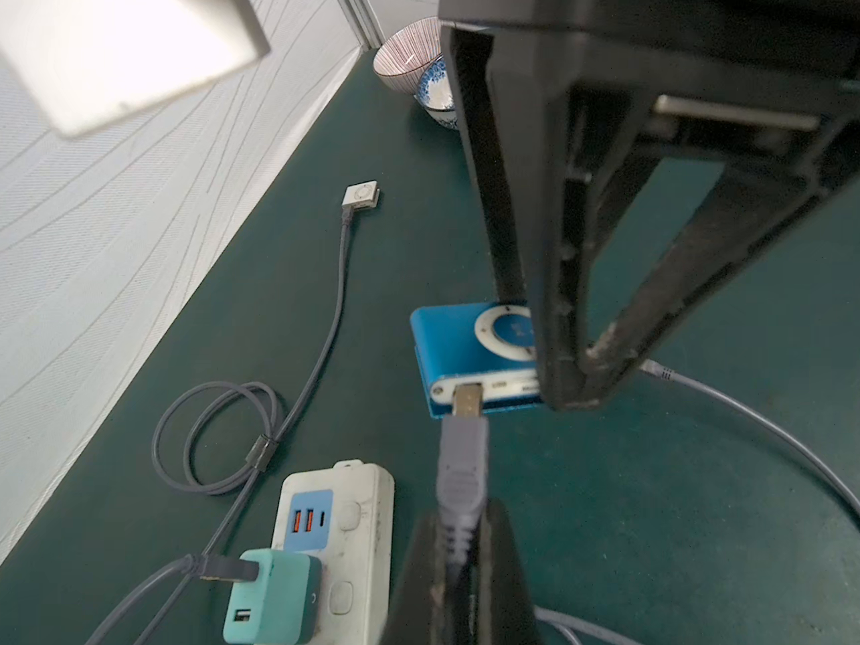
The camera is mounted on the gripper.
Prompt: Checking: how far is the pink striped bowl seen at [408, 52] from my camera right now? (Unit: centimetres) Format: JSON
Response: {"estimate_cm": 60}

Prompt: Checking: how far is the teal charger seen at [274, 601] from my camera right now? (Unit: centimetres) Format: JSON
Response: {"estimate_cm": 24}

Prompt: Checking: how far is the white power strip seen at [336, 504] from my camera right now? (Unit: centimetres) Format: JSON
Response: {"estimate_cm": 30}

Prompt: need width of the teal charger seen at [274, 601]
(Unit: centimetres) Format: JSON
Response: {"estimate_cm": 5}

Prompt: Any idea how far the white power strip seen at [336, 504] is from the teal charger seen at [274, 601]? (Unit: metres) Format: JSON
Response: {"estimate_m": 0.07}

